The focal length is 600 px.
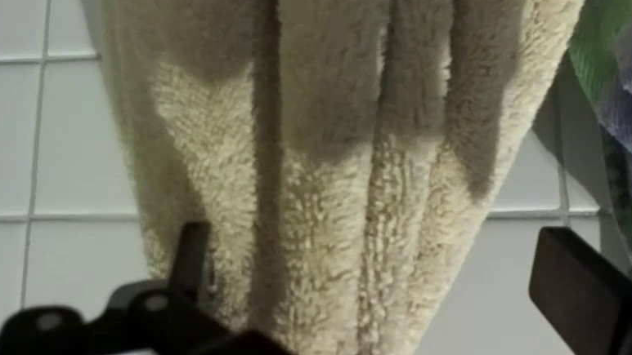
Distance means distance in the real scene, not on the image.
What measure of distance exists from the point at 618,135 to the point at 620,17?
0.115 ft

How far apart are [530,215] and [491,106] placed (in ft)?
0.29

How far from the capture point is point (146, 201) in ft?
0.52

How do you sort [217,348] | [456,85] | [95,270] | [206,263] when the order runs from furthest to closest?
[95,270] → [456,85] → [206,263] → [217,348]

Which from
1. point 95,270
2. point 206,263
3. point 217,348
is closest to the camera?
point 217,348

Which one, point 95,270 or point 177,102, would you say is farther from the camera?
point 95,270

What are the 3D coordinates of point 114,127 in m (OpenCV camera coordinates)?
(-0.089, -0.022, 0.257)

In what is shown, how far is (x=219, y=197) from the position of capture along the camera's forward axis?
0.15 metres

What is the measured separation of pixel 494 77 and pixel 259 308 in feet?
0.30

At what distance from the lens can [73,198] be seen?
253 mm

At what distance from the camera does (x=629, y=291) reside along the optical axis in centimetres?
13.2

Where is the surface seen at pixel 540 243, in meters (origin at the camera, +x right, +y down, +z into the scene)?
(0.058, 0.017, 0.162)

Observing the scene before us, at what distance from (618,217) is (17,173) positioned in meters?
0.24

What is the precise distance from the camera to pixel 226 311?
0.15 meters

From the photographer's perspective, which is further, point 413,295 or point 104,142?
point 104,142

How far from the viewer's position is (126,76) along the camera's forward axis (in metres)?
0.16

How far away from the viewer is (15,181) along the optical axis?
10.03 inches

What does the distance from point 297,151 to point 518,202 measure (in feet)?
0.45

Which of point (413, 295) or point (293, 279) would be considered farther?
point (413, 295)

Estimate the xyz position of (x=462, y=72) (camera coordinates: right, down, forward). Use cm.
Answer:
(4.0, -2.9, 17.2)

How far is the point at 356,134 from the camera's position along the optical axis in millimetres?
147

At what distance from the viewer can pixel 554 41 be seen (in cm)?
18.2

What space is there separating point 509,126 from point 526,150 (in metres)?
0.08
